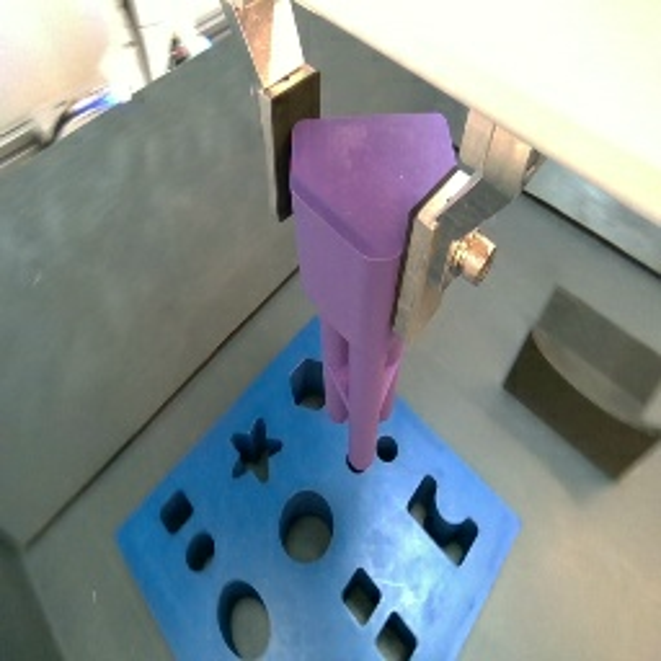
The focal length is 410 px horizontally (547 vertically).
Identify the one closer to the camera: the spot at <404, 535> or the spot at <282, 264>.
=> It looks like the spot at <404, 535> is nearer.
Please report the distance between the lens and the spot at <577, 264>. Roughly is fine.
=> Somewhere near 498mm.
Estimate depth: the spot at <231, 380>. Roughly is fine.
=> 433mm, roughly.
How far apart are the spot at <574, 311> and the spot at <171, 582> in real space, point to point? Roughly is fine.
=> Just about 441mm.
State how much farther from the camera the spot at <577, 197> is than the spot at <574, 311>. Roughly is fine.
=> It's 100mm deeper.
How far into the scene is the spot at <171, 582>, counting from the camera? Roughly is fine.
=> 297mm or so.
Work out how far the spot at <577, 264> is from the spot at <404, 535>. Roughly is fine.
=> My estimate is 364mm.
